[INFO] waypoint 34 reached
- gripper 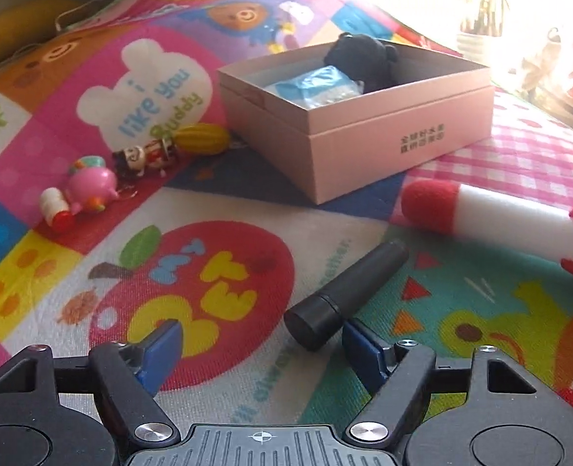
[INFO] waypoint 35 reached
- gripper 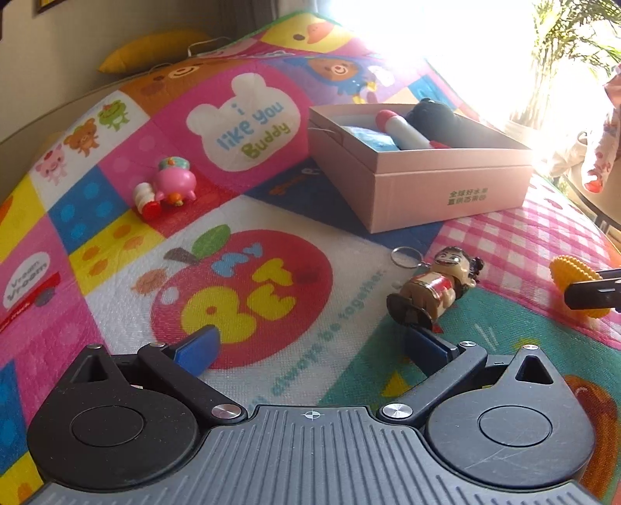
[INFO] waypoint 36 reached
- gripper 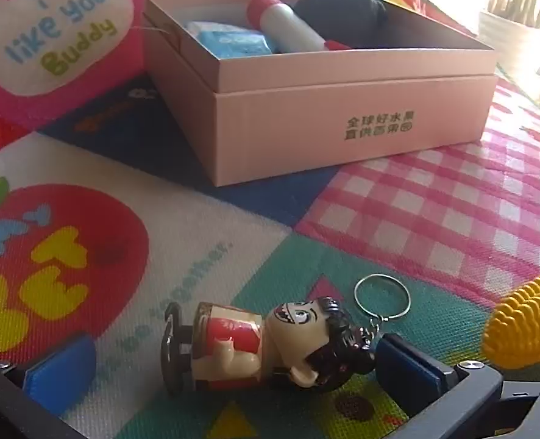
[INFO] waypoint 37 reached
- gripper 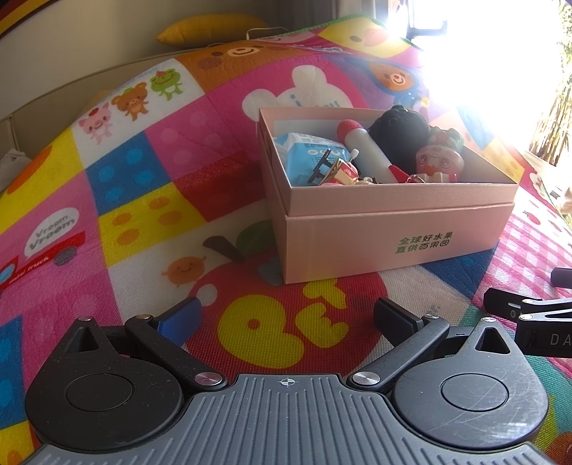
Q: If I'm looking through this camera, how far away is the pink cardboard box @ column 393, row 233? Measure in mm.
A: 159
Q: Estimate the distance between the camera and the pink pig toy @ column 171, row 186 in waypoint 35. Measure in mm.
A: 280
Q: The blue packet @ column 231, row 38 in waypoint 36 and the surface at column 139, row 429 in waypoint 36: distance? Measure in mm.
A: 253
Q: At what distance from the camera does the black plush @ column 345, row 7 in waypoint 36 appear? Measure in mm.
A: 322
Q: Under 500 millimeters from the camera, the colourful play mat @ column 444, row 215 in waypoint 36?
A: yes
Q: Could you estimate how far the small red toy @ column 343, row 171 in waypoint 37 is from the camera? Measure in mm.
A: 185
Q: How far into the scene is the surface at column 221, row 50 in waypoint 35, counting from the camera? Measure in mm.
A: 565
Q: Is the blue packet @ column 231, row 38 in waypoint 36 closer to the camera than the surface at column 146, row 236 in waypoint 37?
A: no
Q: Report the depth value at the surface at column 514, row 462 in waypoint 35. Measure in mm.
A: 35
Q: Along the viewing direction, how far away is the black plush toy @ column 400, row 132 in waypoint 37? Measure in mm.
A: 236
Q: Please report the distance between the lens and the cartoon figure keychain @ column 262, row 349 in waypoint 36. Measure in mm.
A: 127
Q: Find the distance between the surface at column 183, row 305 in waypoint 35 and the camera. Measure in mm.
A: 181
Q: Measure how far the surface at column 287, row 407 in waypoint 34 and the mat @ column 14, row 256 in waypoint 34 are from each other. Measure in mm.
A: 279
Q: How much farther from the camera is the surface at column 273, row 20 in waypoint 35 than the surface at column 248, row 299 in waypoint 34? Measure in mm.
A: 353
